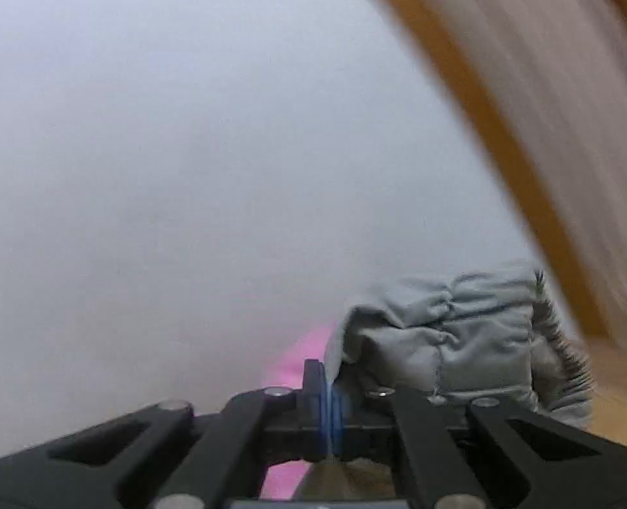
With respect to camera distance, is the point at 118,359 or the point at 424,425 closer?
the point at 424,425

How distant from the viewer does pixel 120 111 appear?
713 mm

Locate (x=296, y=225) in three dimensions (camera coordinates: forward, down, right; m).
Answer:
(0.793, -0.048, -0.029)

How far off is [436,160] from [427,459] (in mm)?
893

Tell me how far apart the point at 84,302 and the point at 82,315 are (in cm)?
2.0

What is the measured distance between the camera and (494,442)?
7.6cm

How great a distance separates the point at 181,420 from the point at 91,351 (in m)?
0.652

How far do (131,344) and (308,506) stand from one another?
2.241ft

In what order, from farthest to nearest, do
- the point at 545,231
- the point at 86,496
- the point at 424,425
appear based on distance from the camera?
the point at 545,231
the point at 424,425
the point at 86,496

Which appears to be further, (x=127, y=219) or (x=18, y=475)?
(x=127, y=219)

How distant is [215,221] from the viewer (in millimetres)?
750

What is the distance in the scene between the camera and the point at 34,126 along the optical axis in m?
0.659

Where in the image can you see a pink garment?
(291, 366)

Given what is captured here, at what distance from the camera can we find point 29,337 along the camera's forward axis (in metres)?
0.622

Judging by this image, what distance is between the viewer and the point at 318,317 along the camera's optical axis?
78.3 centimetres

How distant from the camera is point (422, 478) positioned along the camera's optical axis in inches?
2.57

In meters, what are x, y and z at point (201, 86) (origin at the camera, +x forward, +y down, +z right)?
(0.764, -0.287, -0.189)

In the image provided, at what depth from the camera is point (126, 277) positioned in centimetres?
68.9
